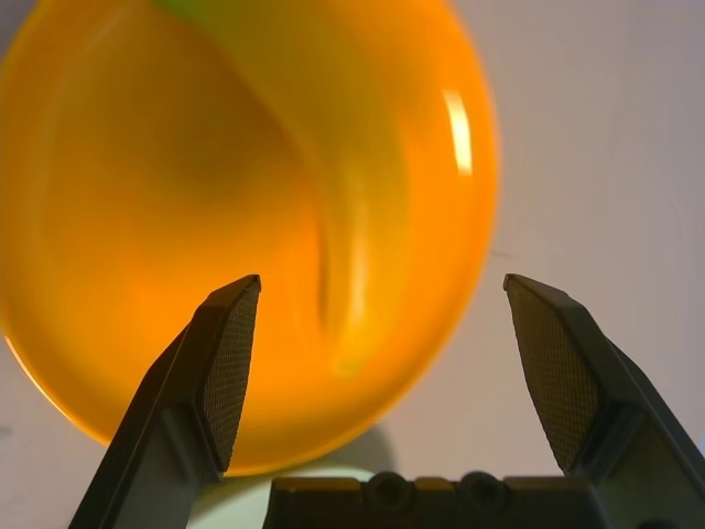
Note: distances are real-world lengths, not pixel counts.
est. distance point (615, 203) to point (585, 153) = 57 mm
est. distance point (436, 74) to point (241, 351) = 135 mm
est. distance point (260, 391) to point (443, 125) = 136 mm
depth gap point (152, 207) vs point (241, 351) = 31 mm
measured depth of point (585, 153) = 260 mm
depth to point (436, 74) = 176 mm
